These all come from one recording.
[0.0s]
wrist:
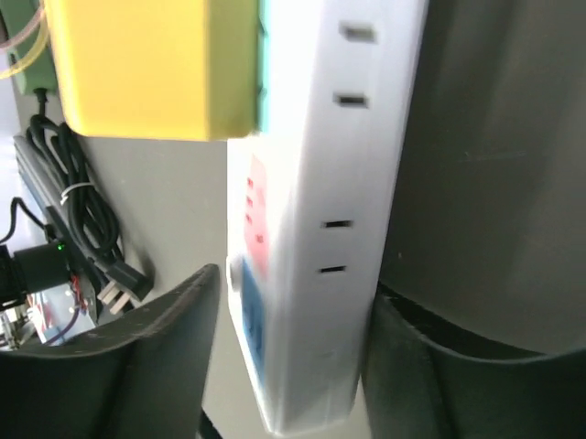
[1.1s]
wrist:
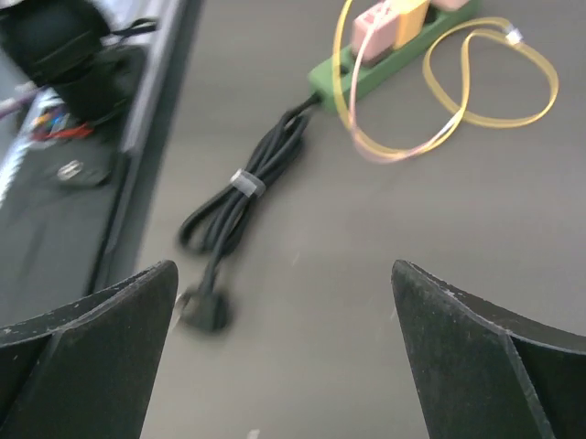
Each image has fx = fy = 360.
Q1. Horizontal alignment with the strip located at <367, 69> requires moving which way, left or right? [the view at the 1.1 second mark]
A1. Right.

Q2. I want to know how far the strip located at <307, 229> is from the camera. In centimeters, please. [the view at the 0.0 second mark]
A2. 9.2 centimeters.

